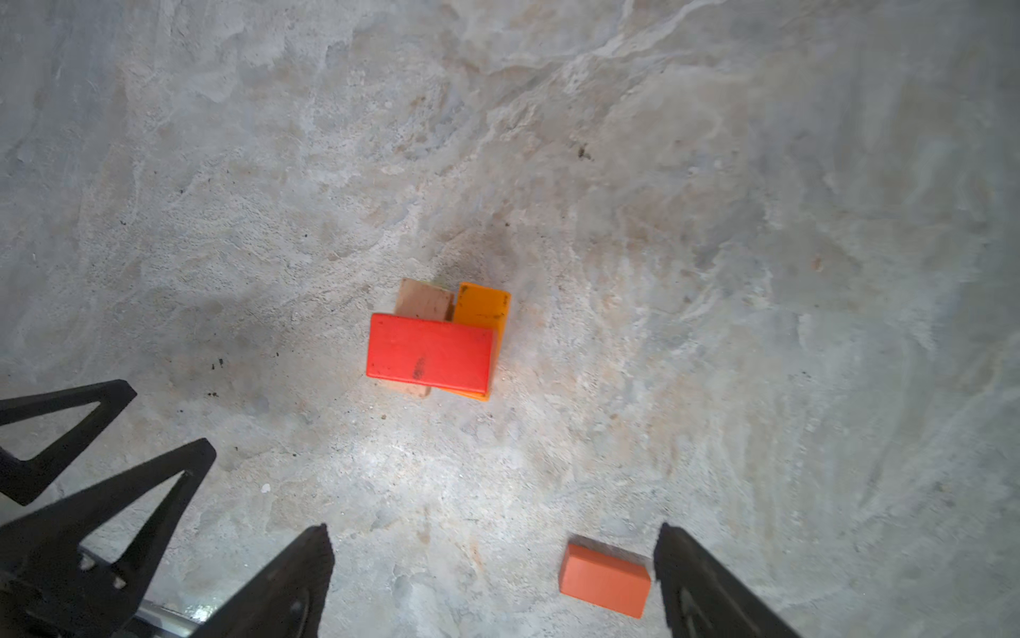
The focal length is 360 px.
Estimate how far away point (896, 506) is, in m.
0.250
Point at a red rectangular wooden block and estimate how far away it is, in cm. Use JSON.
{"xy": [426, 353], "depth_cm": 16.6}
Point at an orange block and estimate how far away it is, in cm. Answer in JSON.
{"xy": [600, 579], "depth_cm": 26.0}
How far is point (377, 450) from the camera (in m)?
0.285
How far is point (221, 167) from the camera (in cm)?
28.4
